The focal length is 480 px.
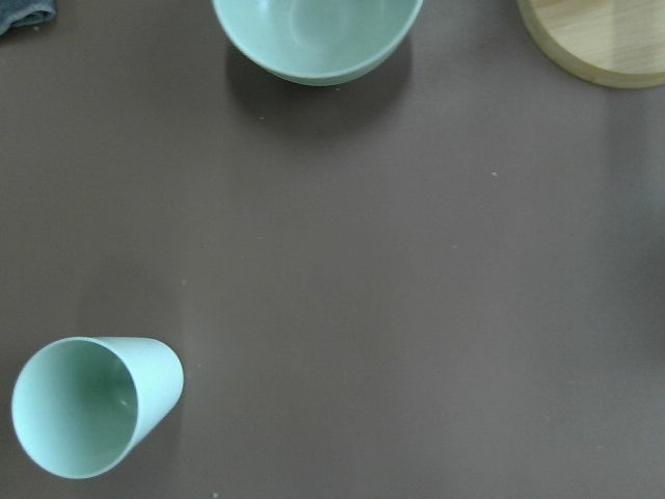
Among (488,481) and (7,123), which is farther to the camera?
(7,123)

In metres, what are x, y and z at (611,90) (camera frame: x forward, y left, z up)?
(0.328, -0.190, 0.108)

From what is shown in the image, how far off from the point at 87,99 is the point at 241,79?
4.75 inches

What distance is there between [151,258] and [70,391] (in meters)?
0.102

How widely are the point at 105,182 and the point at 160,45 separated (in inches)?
4.40

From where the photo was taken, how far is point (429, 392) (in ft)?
1.073

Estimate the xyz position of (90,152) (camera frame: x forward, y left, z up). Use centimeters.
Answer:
(36.3, 18.4, 7.2)

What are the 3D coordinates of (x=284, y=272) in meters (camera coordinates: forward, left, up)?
(0.343, 0.035, -0.018)

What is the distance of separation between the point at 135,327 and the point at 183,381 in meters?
0.053

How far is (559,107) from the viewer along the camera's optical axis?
13.02 inches

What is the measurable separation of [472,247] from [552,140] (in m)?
0.092

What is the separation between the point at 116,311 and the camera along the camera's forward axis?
0.354 metres

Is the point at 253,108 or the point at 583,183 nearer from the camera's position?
the point at 583,183

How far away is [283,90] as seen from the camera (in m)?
0.351

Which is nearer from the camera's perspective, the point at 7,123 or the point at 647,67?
the point at 647,67

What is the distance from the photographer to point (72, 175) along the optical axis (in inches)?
14.33

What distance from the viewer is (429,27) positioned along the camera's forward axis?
1.125ft

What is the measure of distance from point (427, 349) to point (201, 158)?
0.213 m

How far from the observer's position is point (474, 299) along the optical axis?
1.076ft

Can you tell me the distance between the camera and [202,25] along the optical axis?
360 millimetres

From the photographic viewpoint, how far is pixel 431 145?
1.108ft
